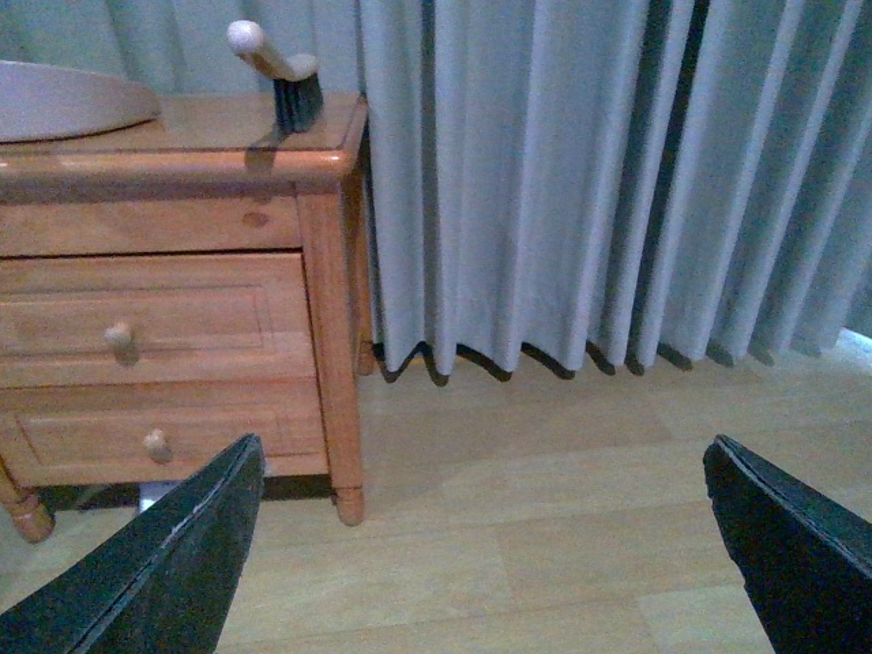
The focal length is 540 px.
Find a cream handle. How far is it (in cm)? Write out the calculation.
Position in the image: (156, 443)
Edges: (150, 432), (166, 463)
Apparent span = √((166 - 150)² + (463 - 432)²) = 35 px
True span ≈ 3.9 cm
Depth = focal length × true span / apparent span = 540 × 3.9 / 35 = 60.2 cm
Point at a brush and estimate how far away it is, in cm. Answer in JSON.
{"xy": [294, 82], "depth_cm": 56.5}
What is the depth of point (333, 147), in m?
0.480
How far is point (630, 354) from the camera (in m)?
1.113
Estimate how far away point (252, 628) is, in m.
0.633
